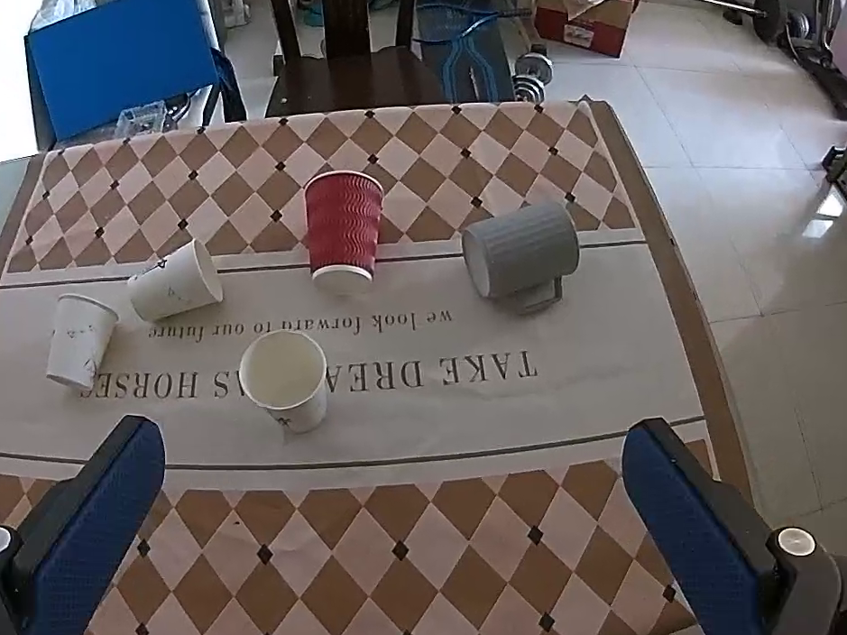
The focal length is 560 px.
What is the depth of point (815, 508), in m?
1.035
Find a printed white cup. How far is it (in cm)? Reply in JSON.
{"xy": [182, 282], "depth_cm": 55.2}
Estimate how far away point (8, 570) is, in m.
0.061
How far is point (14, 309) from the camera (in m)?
0.603
